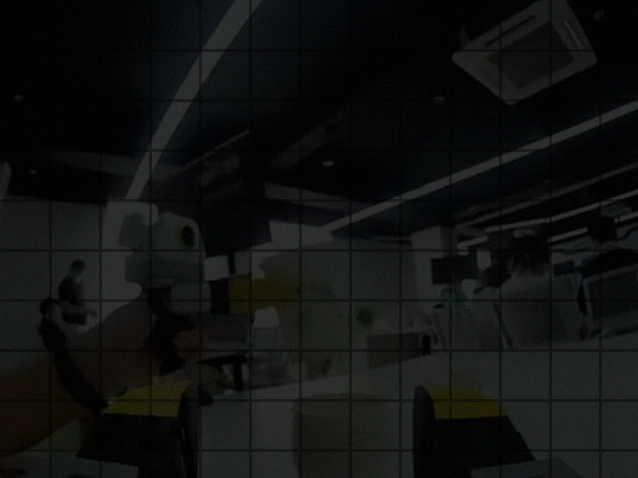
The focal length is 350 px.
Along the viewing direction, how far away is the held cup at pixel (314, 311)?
0.24 meters
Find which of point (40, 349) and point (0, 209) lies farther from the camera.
Point (40, 349)
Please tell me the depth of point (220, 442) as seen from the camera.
0.49 meters
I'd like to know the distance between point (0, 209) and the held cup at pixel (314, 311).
3.90 meters
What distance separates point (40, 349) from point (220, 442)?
4.70 meters
